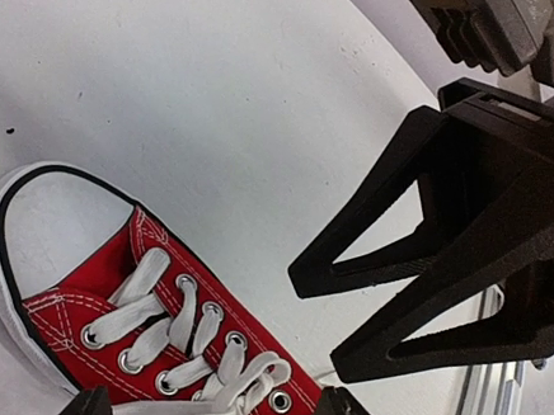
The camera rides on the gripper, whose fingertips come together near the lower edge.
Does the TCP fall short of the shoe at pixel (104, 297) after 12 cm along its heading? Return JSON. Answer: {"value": false}
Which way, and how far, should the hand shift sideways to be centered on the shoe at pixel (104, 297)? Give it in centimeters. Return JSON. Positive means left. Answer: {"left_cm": 4.5}
